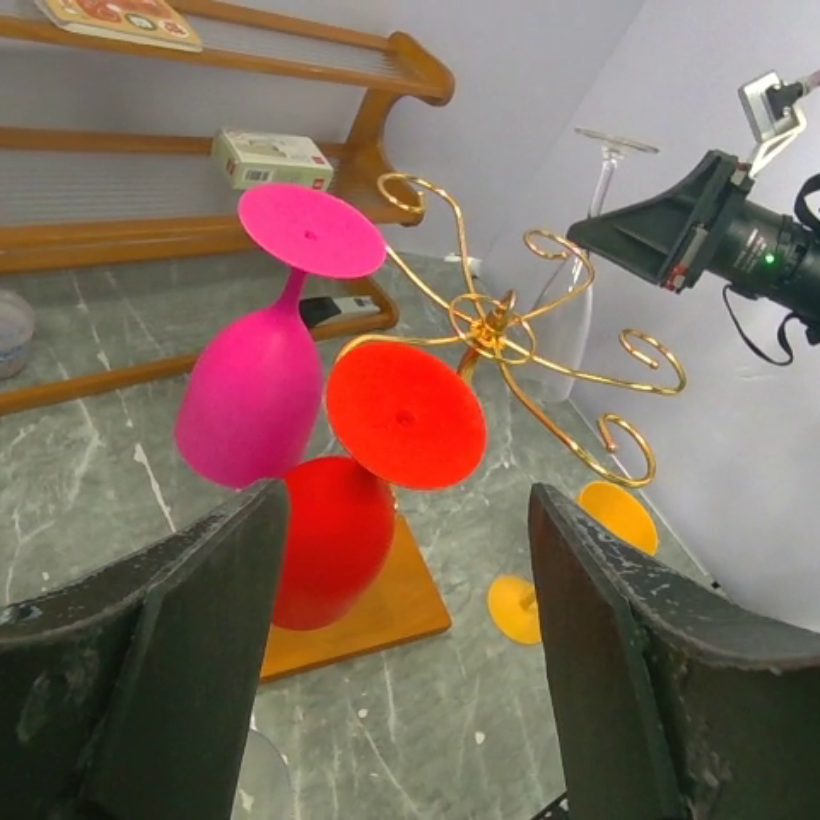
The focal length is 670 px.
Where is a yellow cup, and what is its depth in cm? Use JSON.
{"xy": [617, 511], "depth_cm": 60.9}
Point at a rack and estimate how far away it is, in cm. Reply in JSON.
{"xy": [147, 200], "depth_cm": 65.9}
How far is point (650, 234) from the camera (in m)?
0.493
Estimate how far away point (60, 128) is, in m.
0.624
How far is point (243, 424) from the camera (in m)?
0.374
